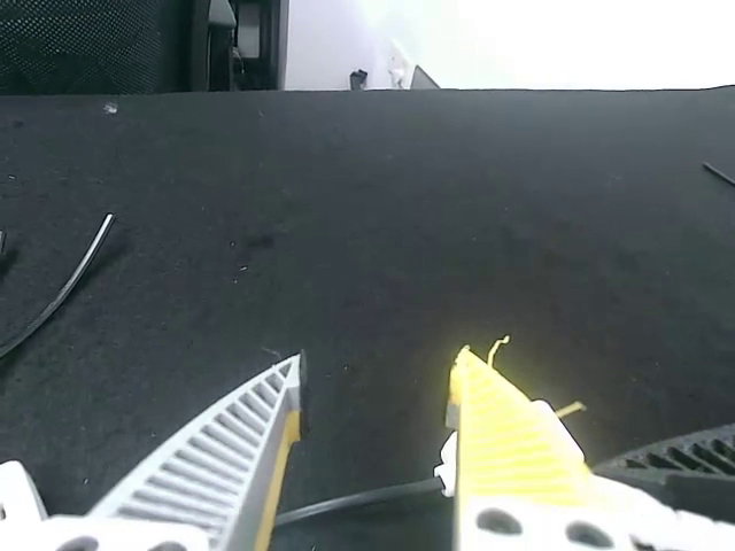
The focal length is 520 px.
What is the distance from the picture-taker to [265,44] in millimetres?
1201

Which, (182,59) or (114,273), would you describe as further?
(182,59)

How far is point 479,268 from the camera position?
31.1 cm

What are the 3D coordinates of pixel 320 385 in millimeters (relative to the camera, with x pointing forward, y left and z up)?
(239, 16, -53)

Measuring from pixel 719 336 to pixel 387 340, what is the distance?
193mm

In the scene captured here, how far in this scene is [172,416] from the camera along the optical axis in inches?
8.65

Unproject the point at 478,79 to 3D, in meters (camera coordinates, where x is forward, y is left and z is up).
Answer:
(0.951, -0.223, 0.343)

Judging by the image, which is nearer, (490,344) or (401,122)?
(490,344)

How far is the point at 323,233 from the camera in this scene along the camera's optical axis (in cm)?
31.6

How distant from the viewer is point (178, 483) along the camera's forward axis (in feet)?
0.266

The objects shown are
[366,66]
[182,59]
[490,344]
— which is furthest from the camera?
[366,66]

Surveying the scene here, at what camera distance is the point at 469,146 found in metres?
0.414

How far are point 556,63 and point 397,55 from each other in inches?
17.09

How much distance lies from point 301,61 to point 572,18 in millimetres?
660

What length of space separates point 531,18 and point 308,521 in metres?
0.843

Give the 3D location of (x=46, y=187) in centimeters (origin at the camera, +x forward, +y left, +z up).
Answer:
(31.6, 18.6, 4.9)

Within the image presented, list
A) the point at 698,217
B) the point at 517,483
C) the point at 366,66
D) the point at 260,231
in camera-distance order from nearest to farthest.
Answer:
the point at 517,483, the point at 260,231, the point at 698,217, the point at 366,66

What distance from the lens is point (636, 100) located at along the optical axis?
52.0cm

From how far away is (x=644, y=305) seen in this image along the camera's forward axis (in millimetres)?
307

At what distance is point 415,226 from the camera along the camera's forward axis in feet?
1.092

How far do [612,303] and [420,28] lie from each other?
0.903 metres

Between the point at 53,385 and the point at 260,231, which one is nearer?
the point at 53,385

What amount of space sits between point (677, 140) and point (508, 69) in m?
0.475
